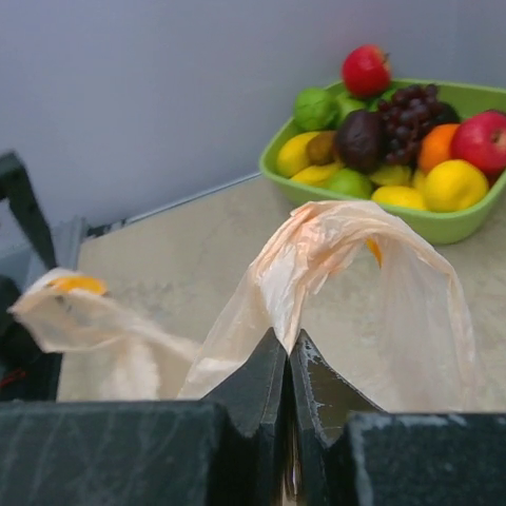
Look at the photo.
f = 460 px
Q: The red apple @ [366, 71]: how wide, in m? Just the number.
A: 0.074
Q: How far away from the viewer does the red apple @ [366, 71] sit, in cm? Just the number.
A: 69.8
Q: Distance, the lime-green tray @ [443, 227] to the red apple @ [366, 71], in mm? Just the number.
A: 296
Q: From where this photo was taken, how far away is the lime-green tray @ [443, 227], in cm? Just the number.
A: 55.5
